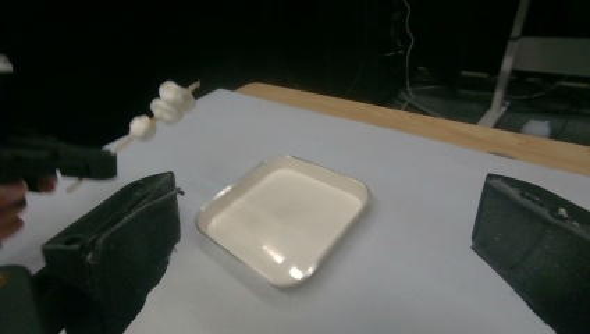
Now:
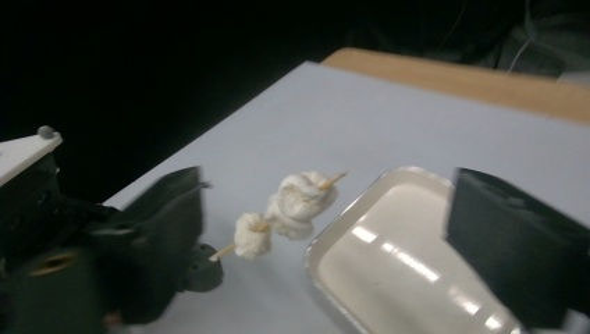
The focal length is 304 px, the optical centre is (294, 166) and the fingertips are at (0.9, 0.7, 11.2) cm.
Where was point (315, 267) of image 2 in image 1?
[205, 226]
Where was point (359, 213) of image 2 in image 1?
[243, 190]
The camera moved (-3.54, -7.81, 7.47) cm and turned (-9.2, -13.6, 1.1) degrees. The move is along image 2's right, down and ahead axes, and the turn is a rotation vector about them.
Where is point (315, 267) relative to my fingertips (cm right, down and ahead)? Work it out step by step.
Match in image 1: (205, 226)
Lens distortion: small
Without the rotation = (205, 226) rotated by (9.2, 13.6, -1.1) degrees = (281, 176)
Shift in y = 176 - 267 = -91 px
Pixels from centre = 176 - 166 = 10 px
Depth = (focal length * move down - pixels from centre * move ahead) / shift = (304 * (-7.81) - 10 * 7.47) / (-91) = (-2374.24 - 74.7) / (-91) = -2448.94 / (-91) = 26.9 cm
Right of the camera = (x - centre x) * depth / focal length = (315 - 294) * 26.9 / 304 = 1.9 cm
Down from the camera = (y - centre y) * depth / focal length = (267 - 166) * 26.9 / 304 = 8.9 cm
From the fingertips = (right, down, depth) - fingertips = (1.9, 8.9, 26.9) - (0.9, 0.7, 11.2) = (1.0, 8.2, 15.7) cm
Between the fingers? no
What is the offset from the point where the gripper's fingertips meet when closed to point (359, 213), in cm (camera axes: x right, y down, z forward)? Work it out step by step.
Match in image 1: (243, 190)
Lens distortion: small
Without the rotation = (243, 190) rotated by (9.2, 13.6, -1.1) degrees = (316, 141)
Shift in y = 141 - 213 = -72 px
Pixels from centre = 141 - 166 = -25 px
Depth = (focal length * move down - pixels from centre * move ahead) / shift = (304 * (-7.81) - (-25) * 7.47) / (-72) = (-2374.24 - (-186.75)) / (-72) = -2187.49 / (-72) = 30.4 cm
Right of the camera = (x - centre x) * depth / focal length = (359 - 294) * 30.4 / 304 = 6.5 cm
Down from the camera = (y - centre y) * depth / focal length = (213 - 166) * 30.4 / 304 = 4.7 cm
From the fingertips = (right, down, depth) - fingertips = (6.5, 4.7, 30.4) - (0.9, 0.7, 11.2) = (5.6, 4.0, 19.2) cm
Between the fingers? no
